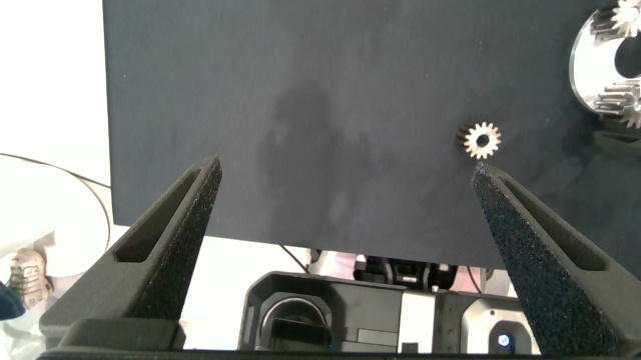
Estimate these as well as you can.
Query: Compared with the spot at pixel column 371, row 17, is the spot at pixel column 510, row 185 closer to the camera? Answer yes or no.
Result: Yes.
Query: From the camera, how far is the spot at pixel column 41, row 160, in m?
Result: 1.177m.
Query: i need the depth for the spot at pixel column 590, row 67
I need it in m.
Result: 0.368m.
Query: How far into the scene is the spot at pixel column 248, row 27, counting from the camera, in m?
Result: 0.354m.
Query: At what distance from the camera does the spot at pixel column 246, row 99 appear, in m?
Result: 0.375m.
